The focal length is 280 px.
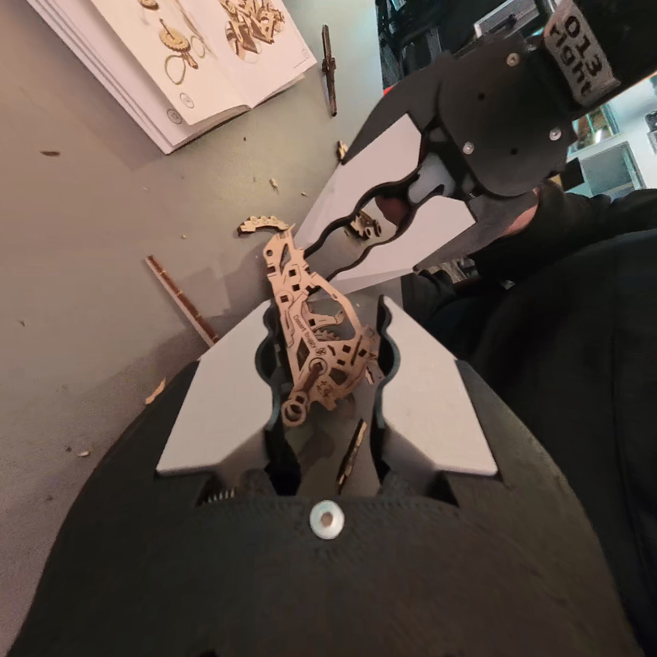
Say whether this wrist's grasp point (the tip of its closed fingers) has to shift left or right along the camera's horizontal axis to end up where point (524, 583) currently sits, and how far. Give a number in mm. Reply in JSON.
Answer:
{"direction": "right", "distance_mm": 30}

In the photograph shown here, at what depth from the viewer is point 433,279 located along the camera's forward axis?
1.446 ft

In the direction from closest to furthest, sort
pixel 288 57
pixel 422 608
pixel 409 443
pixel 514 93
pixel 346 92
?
pixel 422 608 → pixel 409 443 → pixel 514 93 → pixel 288 57 → pixel 346 92

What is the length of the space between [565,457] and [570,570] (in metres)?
0.206

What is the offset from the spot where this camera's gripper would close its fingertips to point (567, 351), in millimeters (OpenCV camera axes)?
(192, 34, 70)

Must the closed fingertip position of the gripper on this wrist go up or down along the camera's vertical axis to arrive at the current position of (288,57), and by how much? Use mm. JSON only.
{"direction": "up", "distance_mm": 187}

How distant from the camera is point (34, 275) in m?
0.091

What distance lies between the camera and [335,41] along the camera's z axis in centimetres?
31.7

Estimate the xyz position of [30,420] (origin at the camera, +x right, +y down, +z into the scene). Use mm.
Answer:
(-91, 28, 85)

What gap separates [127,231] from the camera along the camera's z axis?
115 millimetres

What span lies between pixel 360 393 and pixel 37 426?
182mm

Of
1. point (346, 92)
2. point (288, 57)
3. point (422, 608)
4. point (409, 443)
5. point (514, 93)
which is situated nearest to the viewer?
point (422, 608)

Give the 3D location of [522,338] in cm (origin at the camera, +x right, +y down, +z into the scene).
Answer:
(17.7, 1.0, 25.1)

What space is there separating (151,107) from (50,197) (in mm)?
62

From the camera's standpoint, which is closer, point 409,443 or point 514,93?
point 409,443

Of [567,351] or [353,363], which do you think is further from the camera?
[567,351]

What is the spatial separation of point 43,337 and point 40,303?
1.2 centimetres

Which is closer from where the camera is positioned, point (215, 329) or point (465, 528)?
point (465, 528)

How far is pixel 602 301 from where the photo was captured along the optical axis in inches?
8.87

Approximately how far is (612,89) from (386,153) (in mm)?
89

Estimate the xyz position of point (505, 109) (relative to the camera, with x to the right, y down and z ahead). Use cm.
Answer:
(8.7, -10.7, 13.5)

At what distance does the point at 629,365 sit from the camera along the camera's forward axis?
194 millimetres

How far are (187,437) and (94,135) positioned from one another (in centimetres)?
13.0

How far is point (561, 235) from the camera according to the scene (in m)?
0.272

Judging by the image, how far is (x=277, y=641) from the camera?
37 mm

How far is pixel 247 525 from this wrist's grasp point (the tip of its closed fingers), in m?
0.116

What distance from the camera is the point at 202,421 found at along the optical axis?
0.234ft
